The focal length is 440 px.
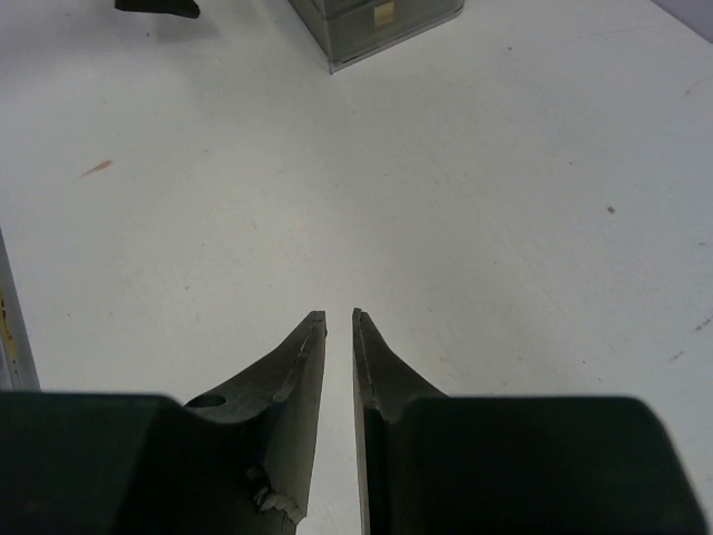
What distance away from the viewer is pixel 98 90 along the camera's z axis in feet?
1.55

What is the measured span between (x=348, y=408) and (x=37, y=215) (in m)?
0.35

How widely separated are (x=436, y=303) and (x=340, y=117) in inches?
8.40

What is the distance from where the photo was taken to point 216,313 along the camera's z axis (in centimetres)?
35.8

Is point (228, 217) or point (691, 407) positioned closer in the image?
point (691, 407)

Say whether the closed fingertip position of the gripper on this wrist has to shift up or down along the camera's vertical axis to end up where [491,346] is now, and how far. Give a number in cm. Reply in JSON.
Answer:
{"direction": "down", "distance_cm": 3.8}

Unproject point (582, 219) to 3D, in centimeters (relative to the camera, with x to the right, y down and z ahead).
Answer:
(19.2, -4.7, 37.0)

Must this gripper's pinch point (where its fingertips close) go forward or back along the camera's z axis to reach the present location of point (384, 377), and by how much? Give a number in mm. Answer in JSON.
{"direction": "back", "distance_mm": 60}

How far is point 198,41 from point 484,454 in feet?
1.88

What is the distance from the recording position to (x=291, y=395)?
80mm

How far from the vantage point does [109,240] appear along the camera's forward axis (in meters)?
0.39

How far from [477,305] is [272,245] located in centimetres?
17.9

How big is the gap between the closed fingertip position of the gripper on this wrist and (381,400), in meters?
0.07

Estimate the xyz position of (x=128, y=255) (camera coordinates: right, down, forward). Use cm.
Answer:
(-20.3, -1.6, 38.6)

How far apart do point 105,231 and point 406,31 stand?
0.37 meters

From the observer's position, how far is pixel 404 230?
37.7cm

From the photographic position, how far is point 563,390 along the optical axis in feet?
1.03

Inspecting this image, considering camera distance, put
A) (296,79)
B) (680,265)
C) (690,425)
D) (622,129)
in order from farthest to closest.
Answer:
1. (296,79)
2. (622,129)
3. (680,265)
4. (690,425)

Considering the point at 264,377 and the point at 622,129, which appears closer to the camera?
the point at 264,377

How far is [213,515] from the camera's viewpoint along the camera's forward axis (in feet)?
0.16

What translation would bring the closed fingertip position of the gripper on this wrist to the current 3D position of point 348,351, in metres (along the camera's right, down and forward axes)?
(0.000, 0.043, 0.188)

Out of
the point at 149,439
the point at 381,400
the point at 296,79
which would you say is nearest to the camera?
the point at 149,439

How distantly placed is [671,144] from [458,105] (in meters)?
0.20

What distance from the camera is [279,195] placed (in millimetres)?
400

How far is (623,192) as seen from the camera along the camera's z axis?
0.38 meters

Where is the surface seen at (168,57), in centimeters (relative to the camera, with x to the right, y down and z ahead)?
(-21.2, -24.4, 48.6)
